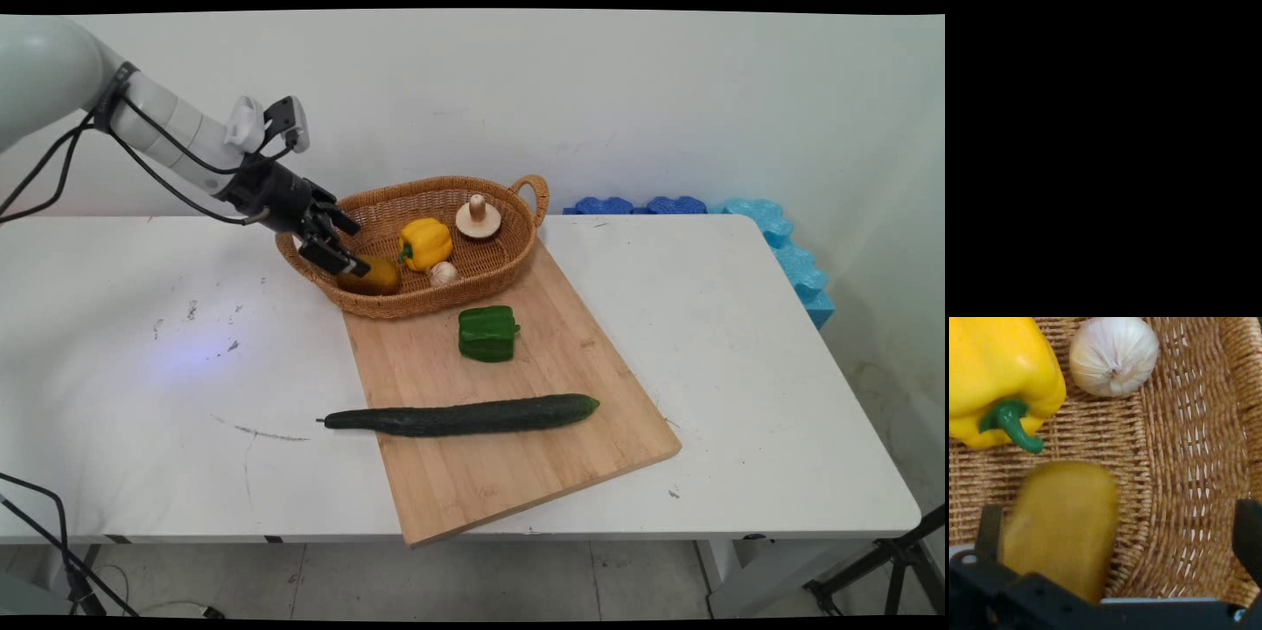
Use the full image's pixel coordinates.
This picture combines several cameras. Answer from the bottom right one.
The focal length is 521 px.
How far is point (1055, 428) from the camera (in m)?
0.309
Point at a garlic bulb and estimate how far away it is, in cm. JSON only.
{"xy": [1113, 351], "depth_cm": 27.9}
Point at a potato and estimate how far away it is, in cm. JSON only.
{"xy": [1062, 524], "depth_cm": 26.2}
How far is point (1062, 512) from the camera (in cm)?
26.4
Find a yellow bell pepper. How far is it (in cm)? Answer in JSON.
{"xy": [979, 363], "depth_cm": 24.9}
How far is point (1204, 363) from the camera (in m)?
0.283
